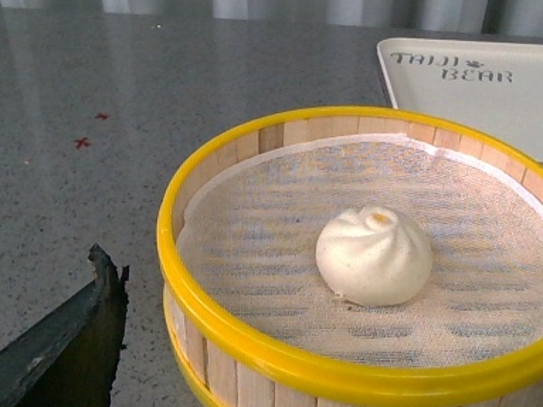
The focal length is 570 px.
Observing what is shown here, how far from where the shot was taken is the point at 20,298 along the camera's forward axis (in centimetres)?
32.5

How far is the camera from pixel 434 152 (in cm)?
36.8

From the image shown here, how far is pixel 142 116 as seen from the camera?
0.50m

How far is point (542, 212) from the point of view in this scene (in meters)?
0.31

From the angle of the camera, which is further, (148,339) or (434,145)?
(434,145)

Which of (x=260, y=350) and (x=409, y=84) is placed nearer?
(x=260, y=350)

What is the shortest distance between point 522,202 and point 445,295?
84 millimetres

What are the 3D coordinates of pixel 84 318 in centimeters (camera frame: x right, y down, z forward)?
(-2.7, 1.7, 8.5)

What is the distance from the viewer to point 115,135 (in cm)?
47.6

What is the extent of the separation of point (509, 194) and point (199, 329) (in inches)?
8.13

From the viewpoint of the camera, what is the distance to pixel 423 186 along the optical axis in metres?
0.36

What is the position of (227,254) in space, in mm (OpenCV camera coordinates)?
(-23, 27, 313)

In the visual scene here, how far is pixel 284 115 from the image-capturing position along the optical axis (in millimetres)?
367

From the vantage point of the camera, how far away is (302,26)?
28.35 inches

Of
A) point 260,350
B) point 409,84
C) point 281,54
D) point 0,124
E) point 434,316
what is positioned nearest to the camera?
point 260,350

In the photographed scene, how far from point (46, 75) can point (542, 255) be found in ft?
1.60

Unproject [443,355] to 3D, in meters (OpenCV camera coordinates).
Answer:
(0.079, 0.070, 0.260)

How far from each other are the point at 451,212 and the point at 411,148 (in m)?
0.05

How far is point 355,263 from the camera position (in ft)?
0.89

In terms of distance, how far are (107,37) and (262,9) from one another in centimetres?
20.0

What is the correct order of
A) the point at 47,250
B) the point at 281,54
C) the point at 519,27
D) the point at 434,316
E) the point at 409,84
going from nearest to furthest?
the point at 434,316, the point at 47,250, the point at 409,84, the point at 281,54, the point at 519,27

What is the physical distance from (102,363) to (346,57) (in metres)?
0.59

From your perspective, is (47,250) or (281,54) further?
(281,54)
